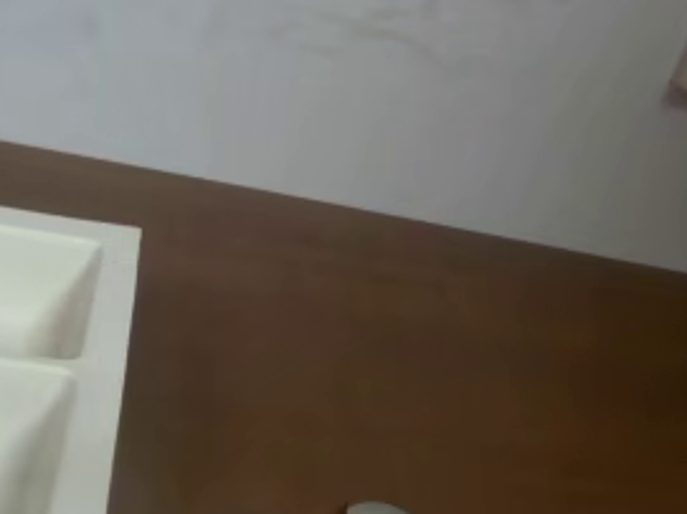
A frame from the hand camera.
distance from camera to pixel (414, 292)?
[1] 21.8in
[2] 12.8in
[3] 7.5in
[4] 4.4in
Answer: [1]
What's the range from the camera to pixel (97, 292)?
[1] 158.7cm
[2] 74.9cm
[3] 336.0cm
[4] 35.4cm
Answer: [4]
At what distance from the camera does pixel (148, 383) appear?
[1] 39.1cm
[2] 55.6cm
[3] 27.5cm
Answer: [1]
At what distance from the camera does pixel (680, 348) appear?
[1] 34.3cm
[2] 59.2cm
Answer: [2]
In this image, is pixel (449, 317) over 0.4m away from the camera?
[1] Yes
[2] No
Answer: [1]
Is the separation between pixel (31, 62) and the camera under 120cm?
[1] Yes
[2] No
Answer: [1]
